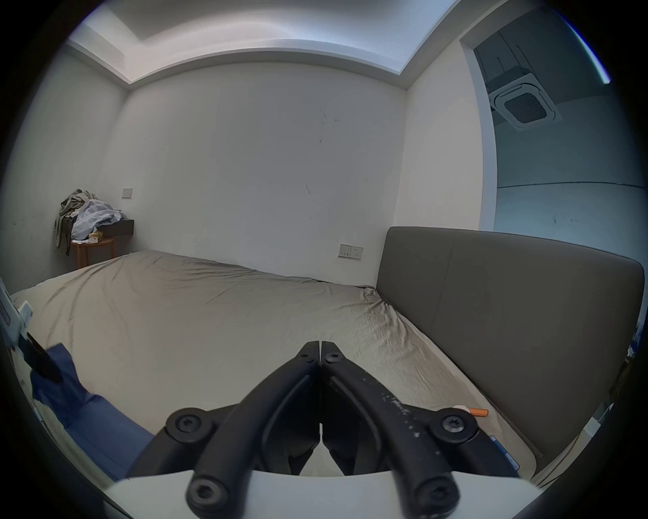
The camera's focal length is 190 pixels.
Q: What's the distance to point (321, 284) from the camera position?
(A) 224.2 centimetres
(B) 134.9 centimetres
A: (B)
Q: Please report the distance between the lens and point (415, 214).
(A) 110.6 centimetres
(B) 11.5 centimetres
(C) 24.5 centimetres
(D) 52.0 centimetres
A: (A)
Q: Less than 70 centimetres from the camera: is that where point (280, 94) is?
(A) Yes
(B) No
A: (B)
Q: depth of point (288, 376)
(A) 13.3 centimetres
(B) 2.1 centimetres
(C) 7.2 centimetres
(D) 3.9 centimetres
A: (C)
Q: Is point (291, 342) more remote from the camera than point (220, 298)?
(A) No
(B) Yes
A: (A)
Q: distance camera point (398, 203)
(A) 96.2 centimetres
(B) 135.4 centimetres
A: (B)
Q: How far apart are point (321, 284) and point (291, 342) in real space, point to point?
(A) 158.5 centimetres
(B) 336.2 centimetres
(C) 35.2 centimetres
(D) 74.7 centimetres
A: (D)
